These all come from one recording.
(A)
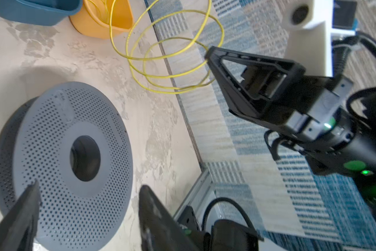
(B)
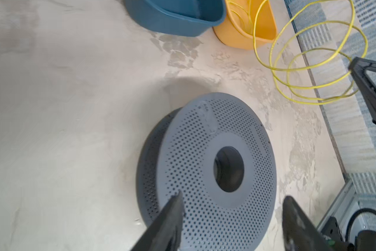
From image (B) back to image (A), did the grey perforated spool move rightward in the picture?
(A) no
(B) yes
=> A
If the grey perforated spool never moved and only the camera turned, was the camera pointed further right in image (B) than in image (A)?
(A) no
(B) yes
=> A
